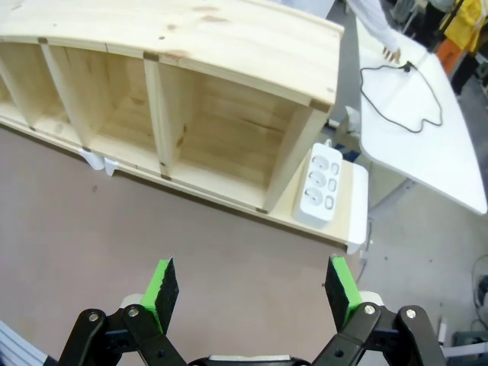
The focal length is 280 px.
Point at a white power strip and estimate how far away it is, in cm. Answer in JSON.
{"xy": [314, 209], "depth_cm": 49.2}
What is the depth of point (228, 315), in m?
0.461
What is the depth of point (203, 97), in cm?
54.0
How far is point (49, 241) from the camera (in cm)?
45.6
